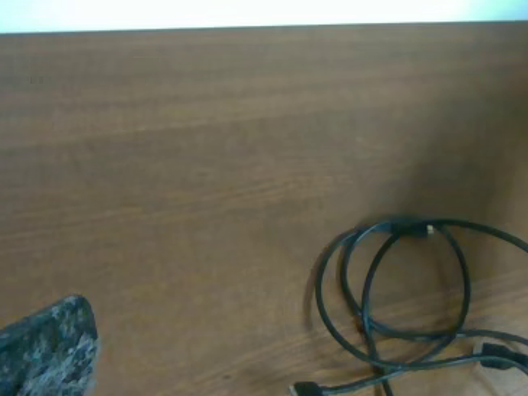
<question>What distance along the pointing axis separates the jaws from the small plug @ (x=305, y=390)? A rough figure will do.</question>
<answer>~18 centimeters.</answer>
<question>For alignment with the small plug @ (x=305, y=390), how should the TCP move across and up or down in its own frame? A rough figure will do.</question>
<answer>Left: 2 centimeters, then down: 25 centimeters.</answer>
